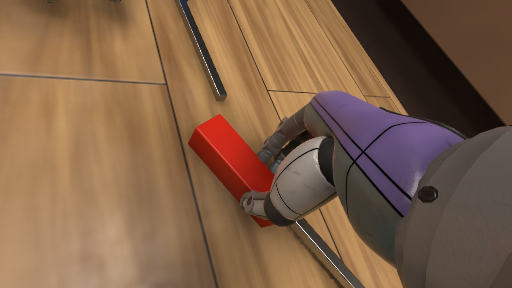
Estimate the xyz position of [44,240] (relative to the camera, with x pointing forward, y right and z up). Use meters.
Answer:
(0.124, -0.130, -0.059)

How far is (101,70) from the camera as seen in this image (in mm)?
191

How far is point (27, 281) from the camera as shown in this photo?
0.114 m

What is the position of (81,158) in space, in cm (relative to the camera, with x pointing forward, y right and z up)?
(15.2, -13.1, -1.1)

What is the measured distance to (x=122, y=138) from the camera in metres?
0.172

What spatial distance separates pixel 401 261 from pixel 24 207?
19.7 centimetres

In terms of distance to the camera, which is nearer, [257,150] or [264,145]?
[264,145]

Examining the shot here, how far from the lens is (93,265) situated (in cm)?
13.0

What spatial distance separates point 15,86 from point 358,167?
0.237m

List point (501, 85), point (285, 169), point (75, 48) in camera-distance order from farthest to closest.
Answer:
point (501, 85) → point (75, 48) → point (285, 169)

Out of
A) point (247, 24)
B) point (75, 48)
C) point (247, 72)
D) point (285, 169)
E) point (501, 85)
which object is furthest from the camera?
point (501, 85)

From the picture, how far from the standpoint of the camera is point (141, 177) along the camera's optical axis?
0.545 feet

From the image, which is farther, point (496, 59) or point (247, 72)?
point (496, 59)

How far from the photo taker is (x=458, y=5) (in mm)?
1092

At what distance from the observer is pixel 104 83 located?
0.612ft

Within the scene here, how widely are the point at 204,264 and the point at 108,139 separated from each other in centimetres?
12.8

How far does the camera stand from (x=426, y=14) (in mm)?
1202

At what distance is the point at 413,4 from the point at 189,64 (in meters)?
1.638

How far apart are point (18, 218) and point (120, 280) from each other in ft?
0.236

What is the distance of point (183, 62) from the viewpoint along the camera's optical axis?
24.4cm

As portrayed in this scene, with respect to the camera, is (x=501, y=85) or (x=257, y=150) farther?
(x=501, y=85)

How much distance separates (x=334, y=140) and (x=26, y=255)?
0.601ft

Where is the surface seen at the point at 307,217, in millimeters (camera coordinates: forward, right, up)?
(229, 58, -83)
